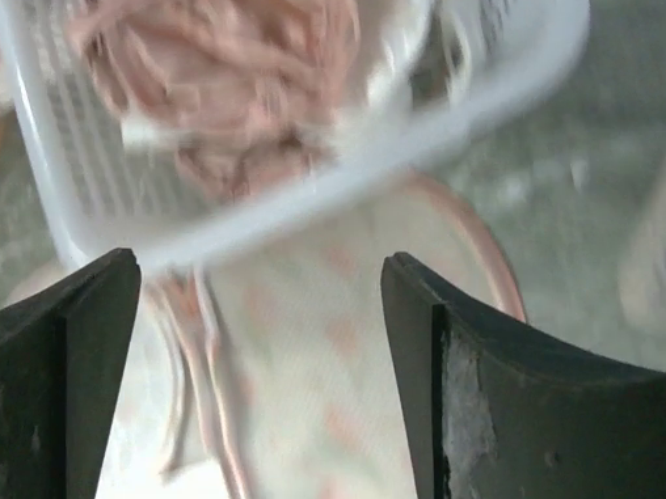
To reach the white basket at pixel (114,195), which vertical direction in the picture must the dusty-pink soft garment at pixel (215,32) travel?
down

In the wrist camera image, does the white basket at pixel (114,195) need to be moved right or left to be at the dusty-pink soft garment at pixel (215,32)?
right

